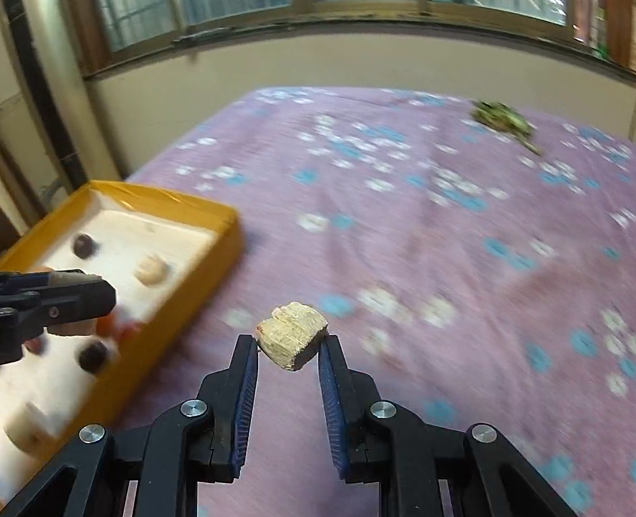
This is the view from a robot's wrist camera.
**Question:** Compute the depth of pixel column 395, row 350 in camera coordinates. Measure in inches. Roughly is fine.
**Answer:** About 8 inches.

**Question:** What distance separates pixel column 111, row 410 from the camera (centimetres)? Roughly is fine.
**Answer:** Pixel column 111, row 410 sits about 17 centimetres away.

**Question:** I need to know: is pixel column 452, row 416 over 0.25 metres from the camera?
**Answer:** no

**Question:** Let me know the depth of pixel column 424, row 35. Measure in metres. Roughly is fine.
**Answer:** Maybe 0.96 metres.

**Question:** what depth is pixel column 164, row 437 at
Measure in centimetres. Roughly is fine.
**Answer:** Depth: 6 centimetres.

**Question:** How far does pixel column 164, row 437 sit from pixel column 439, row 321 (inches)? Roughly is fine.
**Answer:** About 8 inches.

